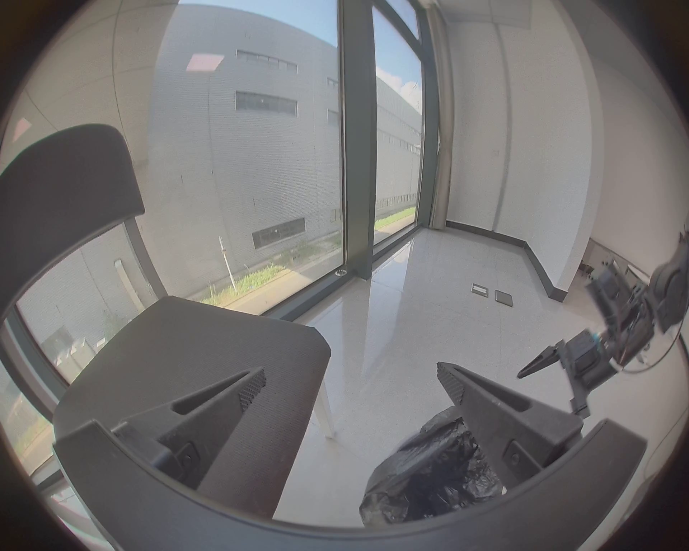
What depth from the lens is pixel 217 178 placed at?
0.46 metres

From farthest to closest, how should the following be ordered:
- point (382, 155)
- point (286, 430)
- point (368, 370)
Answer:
point (382, 155) > point (368, 370) > point (286, 430)

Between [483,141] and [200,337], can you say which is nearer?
[200,337]

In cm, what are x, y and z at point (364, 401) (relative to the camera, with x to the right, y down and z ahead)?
(6.2, 40.0, 52.1)

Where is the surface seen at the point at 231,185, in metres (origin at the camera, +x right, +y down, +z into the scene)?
(-0.369, -0.296, 0.511)

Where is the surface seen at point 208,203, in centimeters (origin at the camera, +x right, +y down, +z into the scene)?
(-42.1, -22.4, 47.0)

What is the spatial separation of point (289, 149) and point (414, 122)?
5.180 ft

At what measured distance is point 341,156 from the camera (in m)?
0.86

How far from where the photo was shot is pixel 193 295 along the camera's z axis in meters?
0.51

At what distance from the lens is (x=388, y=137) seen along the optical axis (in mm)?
1138

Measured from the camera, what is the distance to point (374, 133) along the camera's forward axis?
754mm

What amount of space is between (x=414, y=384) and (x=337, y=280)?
64.7 centimetres

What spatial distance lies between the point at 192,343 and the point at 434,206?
7.802 ft

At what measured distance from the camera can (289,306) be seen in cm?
82.7

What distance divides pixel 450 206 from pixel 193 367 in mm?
2635

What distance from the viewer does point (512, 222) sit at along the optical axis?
67.48 inches

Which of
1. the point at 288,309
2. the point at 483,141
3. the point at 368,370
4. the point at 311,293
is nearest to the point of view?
the point at 368,370

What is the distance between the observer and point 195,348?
182mm

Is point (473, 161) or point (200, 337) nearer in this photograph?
point (200, 337)

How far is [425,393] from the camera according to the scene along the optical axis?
1.737 feet

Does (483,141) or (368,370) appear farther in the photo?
(483,141)

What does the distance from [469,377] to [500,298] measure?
1255mm

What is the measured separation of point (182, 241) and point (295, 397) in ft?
1.87
